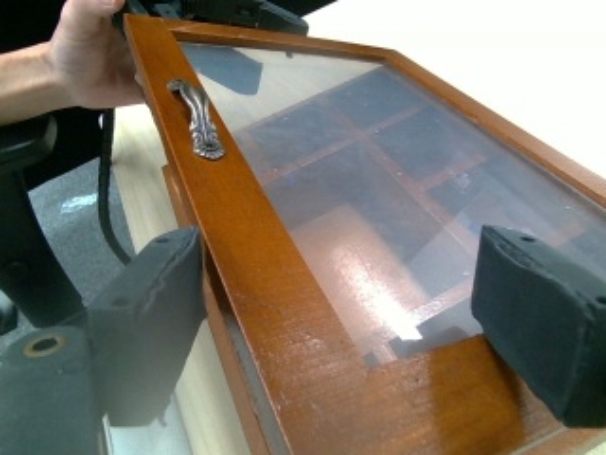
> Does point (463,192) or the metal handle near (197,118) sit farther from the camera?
point (463,192)
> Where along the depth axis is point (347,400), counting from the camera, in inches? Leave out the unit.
3.1
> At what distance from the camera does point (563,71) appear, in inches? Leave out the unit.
13.7
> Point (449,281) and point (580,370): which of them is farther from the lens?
point (449,281)
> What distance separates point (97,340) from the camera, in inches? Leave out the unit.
2.7
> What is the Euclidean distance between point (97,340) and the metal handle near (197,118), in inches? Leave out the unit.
4.8
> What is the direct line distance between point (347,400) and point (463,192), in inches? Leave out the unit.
6.1
